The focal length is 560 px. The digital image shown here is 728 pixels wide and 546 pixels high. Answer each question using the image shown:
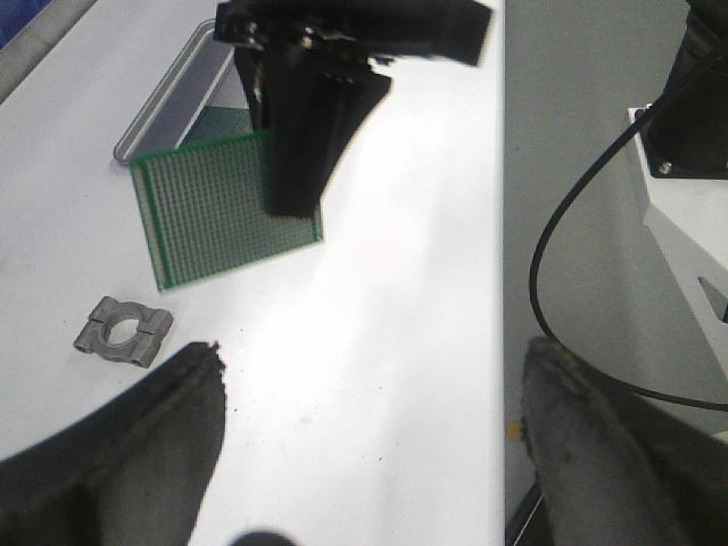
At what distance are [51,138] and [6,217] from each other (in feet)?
0.327

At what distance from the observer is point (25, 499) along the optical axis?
0.060m

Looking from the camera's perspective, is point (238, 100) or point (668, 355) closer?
point (238, 100)

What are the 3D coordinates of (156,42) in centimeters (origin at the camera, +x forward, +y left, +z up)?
(61.1, 22.6, 22.3)

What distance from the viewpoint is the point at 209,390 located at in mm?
105

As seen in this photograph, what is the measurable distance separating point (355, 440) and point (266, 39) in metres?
0.215

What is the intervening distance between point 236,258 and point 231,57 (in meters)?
0.395

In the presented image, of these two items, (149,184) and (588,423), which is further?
(149,184)

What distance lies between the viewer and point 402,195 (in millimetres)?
435

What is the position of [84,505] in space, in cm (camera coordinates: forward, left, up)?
(6.7, 3.3, -3.1)

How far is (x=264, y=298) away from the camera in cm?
38.1

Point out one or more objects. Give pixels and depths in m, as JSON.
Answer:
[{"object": "board", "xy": [211, 211], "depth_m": 0.235}]

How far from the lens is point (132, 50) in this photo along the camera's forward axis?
1.978ft

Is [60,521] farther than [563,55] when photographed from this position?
No

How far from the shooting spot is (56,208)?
1.485 ft

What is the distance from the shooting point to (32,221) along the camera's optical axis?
44.6cm

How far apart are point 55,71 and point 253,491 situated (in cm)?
49.8

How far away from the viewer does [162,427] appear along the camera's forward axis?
0.281 ft
